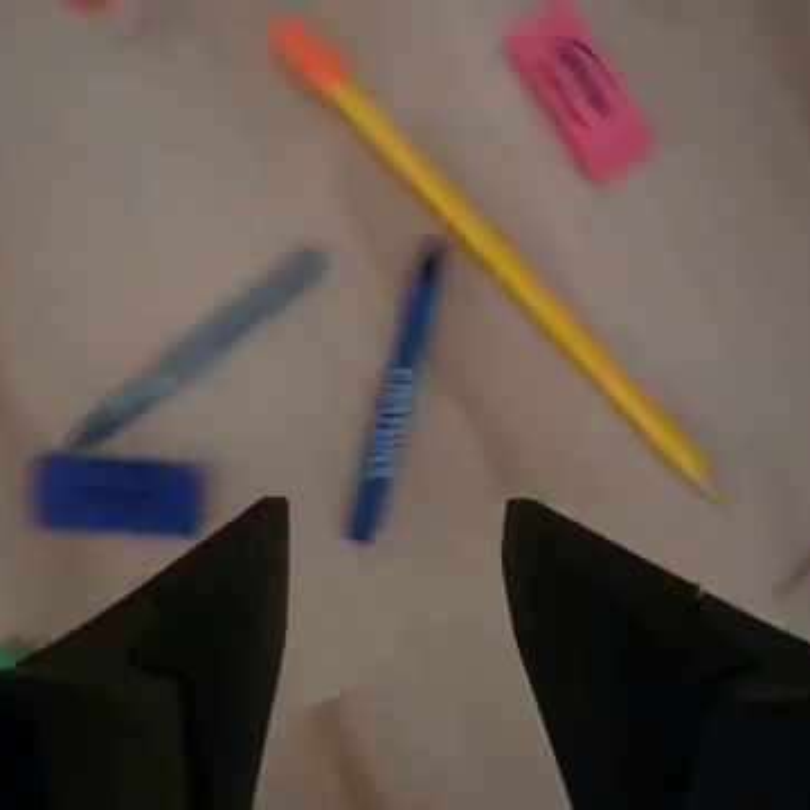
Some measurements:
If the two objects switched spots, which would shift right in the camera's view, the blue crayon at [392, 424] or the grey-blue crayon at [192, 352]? the grey-blue crayon
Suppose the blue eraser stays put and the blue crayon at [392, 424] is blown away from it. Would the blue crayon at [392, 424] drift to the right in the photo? yes
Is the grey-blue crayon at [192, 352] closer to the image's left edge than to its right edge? yes
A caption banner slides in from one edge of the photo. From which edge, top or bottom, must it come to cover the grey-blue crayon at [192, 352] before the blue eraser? top
